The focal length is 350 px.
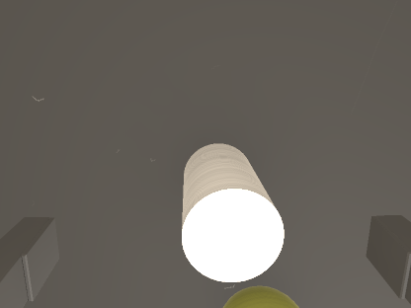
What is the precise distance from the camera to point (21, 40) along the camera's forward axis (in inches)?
5.40

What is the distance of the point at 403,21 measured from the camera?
14.3 cm

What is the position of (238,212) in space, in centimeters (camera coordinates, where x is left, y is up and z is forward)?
(-0.9, -1.7, 10.3)

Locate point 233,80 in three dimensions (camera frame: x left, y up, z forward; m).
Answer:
(-0.012, 0.031, 0.146)

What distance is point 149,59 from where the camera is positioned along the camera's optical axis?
0.142 meters

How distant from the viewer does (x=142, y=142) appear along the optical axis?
0.151 m

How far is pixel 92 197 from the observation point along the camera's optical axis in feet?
0.513

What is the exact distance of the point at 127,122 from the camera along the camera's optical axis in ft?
0.487

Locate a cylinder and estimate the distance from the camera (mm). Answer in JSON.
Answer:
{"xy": [227, 216], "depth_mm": 103}

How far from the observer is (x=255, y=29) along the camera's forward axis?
141 mm

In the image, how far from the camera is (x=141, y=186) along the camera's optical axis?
0.513 ft
